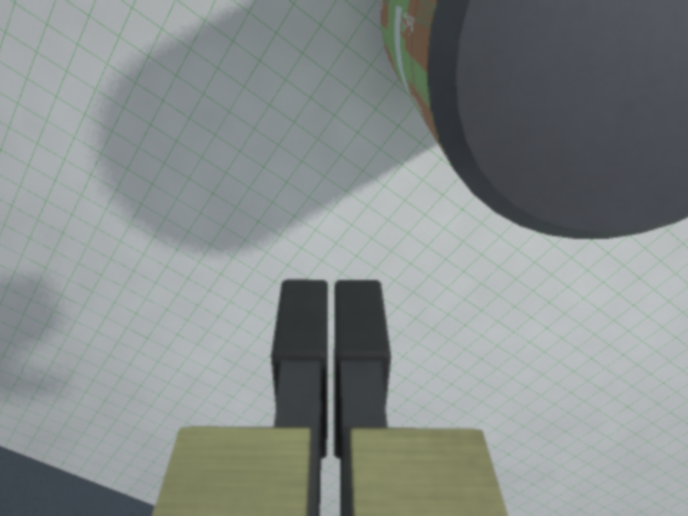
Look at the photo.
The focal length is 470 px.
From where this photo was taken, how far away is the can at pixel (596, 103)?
about 8.2 cm
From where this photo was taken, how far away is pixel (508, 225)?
about 21.8 cm
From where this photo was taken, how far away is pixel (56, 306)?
about 23.7 cm
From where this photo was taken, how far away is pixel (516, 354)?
about 25.8 cm
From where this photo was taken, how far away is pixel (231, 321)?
about 24.4 cm
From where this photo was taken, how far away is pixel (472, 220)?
about 21.6 cm
